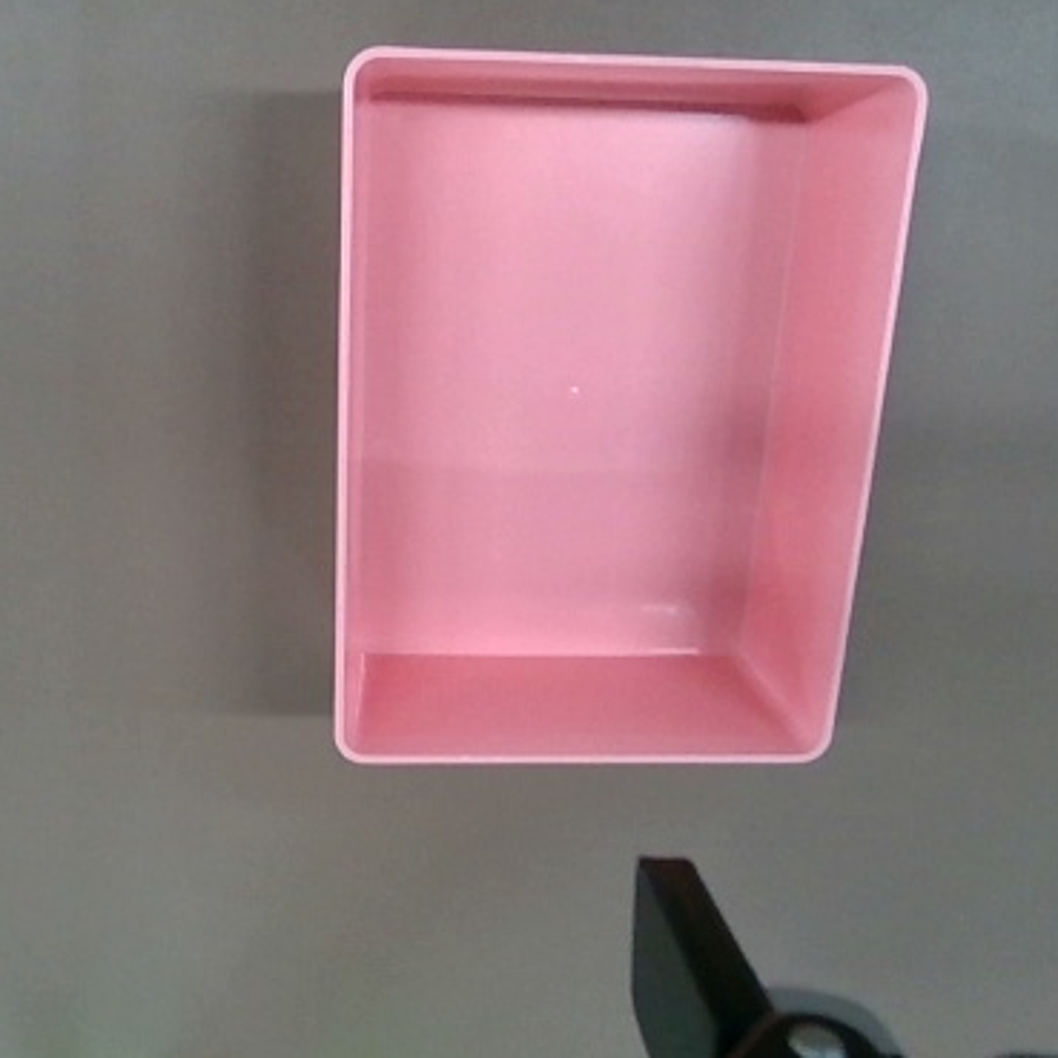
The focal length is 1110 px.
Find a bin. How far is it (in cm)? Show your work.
Position in the image: (861, 417)
Opposite edges: (341, 406), (882, 413)
Size in pixels = sqrt((882 - 341)^2 + (413 - 406)^2) = 541 px
Actual size: about 25.6 cm
Distance from the camera = focal length * actual size / size in pixels = 1110 * 25.6 / 541 = 52.5 cm
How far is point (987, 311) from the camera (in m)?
0.58
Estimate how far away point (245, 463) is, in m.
0.59
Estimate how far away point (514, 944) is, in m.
0.68
